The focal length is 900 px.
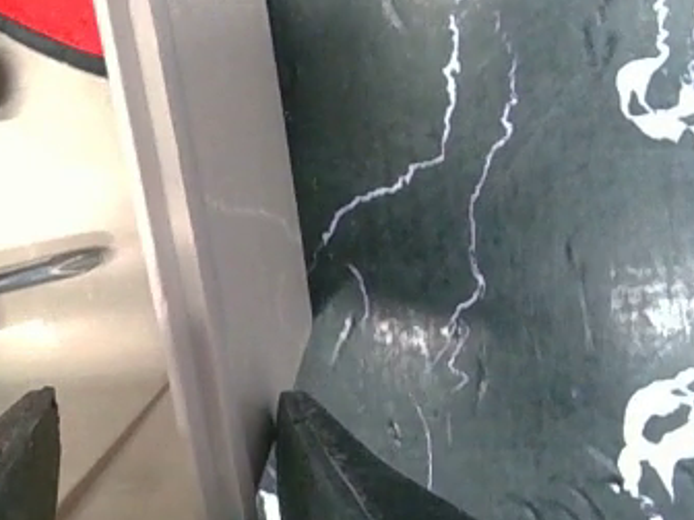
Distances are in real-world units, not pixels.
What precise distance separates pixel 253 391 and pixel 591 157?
9.6 centimetres

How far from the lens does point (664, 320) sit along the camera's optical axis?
202 millimetres

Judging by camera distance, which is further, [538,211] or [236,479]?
[538,211]

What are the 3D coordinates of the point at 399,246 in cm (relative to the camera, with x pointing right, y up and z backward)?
(1.1, 0.3, -20.7)

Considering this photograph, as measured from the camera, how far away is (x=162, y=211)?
0.345 feet

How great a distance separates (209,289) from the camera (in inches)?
4.58

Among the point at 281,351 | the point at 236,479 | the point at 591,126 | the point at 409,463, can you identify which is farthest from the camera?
the point at 409,463

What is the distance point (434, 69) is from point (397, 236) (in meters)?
0.037

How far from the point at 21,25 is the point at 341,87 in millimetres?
71

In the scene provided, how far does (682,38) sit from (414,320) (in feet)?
0.256

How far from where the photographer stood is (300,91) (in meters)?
0.202

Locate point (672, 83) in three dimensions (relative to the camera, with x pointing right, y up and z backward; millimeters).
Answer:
(62, 34, -190)

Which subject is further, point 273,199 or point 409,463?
point 409,463

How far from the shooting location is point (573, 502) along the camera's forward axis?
216 mm

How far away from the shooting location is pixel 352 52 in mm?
198

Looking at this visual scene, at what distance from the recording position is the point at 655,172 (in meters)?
0.194

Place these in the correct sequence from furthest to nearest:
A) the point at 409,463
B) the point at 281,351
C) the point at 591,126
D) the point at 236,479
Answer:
the point at 409,463
the point at 591,126
the point at 281,351
the point at 236,479

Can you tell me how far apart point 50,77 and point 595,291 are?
0.433 feet

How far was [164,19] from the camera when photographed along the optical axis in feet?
0.348

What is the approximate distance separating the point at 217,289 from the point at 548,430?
11.5 cm

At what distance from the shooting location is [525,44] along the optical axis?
19.2 centimetres

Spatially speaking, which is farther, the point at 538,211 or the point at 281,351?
the point at 538,211

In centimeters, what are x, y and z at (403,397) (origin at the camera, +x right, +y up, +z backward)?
(1.2, -3.2, -21.6)
